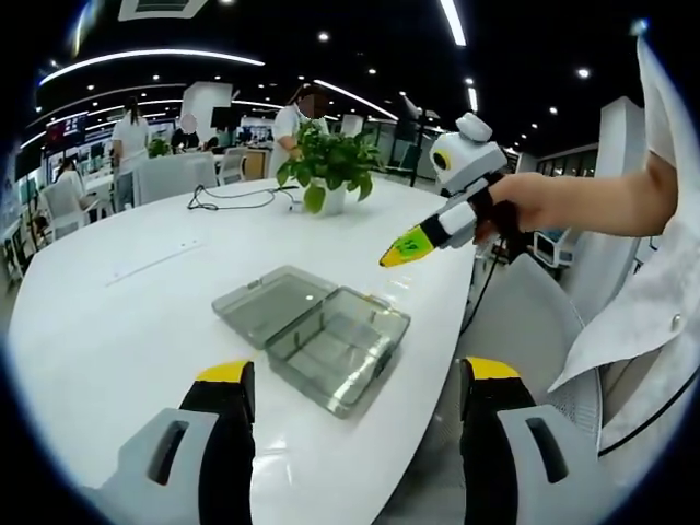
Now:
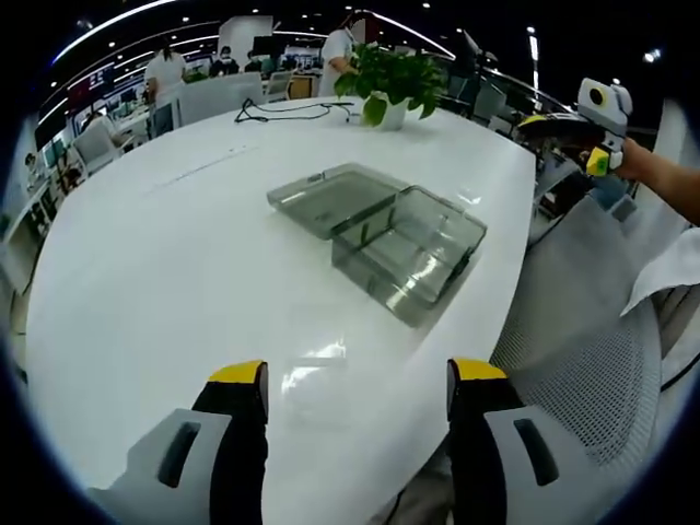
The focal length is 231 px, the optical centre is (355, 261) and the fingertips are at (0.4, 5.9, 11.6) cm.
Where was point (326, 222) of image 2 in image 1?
[261, 333]
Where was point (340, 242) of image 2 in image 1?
[271, 354]
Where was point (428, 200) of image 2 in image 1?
[355, 300]
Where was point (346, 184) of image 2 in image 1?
[282, 287]
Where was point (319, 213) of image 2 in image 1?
[256, 324]
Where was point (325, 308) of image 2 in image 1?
[266, 408]
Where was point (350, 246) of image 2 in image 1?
[279, 358]
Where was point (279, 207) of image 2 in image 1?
[221, 316]
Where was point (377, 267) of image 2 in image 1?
[305, 377]
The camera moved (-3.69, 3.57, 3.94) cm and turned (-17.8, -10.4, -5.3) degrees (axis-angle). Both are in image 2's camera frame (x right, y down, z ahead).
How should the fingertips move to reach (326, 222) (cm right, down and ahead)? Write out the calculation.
In image 1: (261, 333)
Lens distortion: too large to triangulate
Estimated depth: about 24.1 cm
Right of the camera = (x - centre x) * depth / focal length = (326 - 355) * 24.1 / 231 = -3.0 cm
Down from the camera = (y - centre y) * depth / focal length = (222 - 261) * 24.1 / 231 = -4.1 cm
Offset = (right, down, depth) - fingertips = (-3.0, -4.1, 24.1) - (0.4, 5.9, 11.6) = (-3.4, -10.0, 12.5) cm
If I closed now, would that point be between the fingertips? no
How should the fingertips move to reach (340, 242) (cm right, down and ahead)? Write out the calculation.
In image 1: (271, 354)
Lens distortion: too large to triangulate
Estimated depth: about 20.4 cm
Right of the camera = (x - centre x) * depth / focal length = (340 - 355) * 20.4 / 231 = -1.3 cm
Down from the camera = (y - centre y) * depth / focal length = (242 - 261) * 20.4 / 231 = -1.7 cm
Offset = (right, down, depth) - fingertips = (-1.3, -1.7, 20.4) - (0.4, 5.9, 11.6) = (-1.7, -7.6, 8.8) cm
If I closed now, would that point be between the fingertips? no
